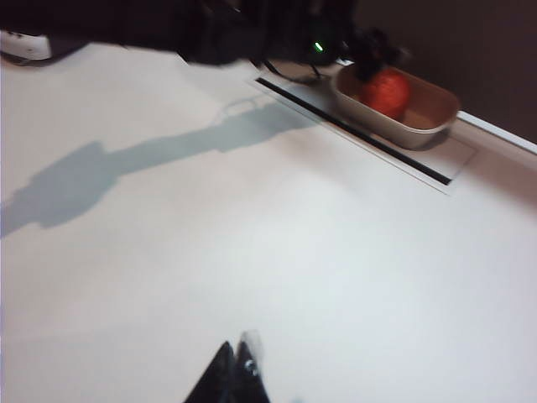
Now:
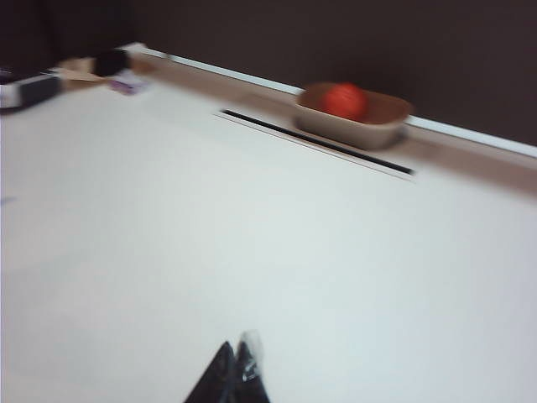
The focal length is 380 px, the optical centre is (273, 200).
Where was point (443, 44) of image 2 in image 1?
[505, 45]
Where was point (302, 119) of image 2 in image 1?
[340, 103]
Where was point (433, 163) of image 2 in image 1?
[471, 171]
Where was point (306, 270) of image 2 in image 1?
[330, 290]
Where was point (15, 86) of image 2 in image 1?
[46, 38]
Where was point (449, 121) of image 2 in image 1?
[496, 122]
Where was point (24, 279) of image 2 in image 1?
[72, 273]
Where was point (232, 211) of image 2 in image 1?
[262, 213]
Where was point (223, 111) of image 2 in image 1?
[257, 79]
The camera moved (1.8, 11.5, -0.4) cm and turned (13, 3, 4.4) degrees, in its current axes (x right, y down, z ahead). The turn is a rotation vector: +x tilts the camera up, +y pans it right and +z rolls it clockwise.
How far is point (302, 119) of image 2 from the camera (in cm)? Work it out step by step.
Match in image 1: (340, 103)
Lens distortion: small
Without the rotation = (340, 103) rotated by (-13, -3, -4.4) degrees = (314, 188)
Shift in y = 188 - 119 = 69 px
Pixels from centre = 188 - 200 = -12 px
Depth = (focal length * move down - pixels from centre * move ahead) / shift = (380 * 11.5 - (-12) * (-0.4)) / 69 = (4370 - 4.8) / 69 = 4365.2 / 69 = 63.3 cm
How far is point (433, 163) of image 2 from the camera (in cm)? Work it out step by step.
Match in image 1: (471, 171)
Lens distortion: small
Without the rotation = (471, 171) rotated by (-13, -3, -4.4) degrees = (448, 243)
Shift in y = 243 - 163 = 80 px
Pixels from centre = 243 - 200 = 43 px
Depth = (focal length * move down - pixels from centre * move ahead) / shift = (380 * 11.5 - 43 * (-0.4)) / 80 = (4370 - (-17.2)) / 80 = 4387.2 / 80 = 54.8 cm
